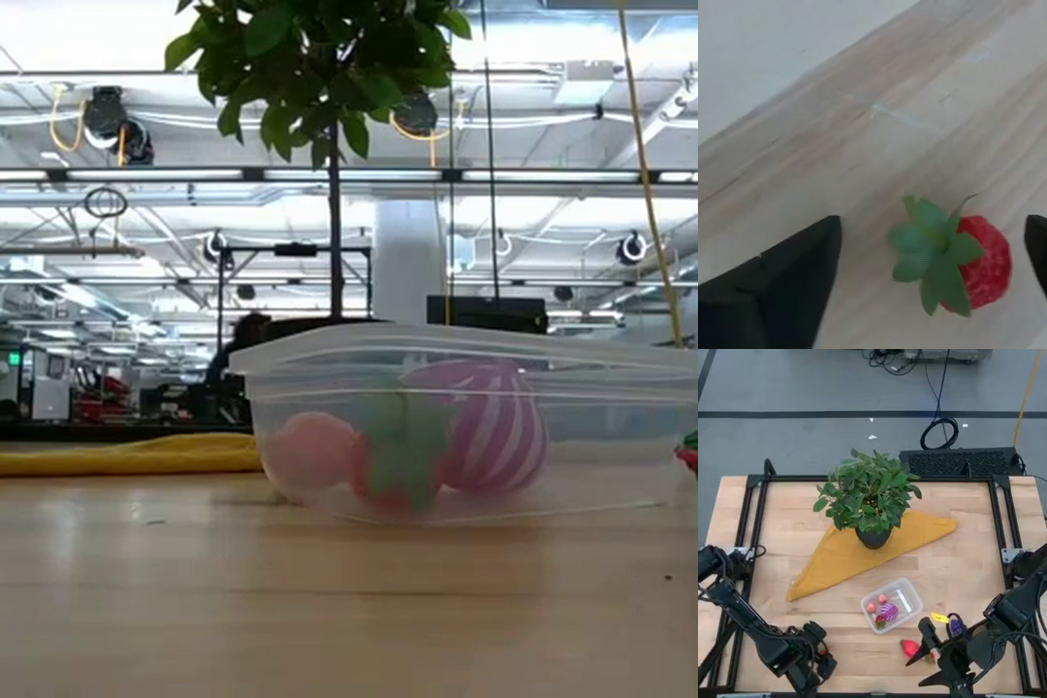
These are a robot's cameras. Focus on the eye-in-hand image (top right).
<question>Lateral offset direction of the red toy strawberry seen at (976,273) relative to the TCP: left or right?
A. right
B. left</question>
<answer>A</answer>
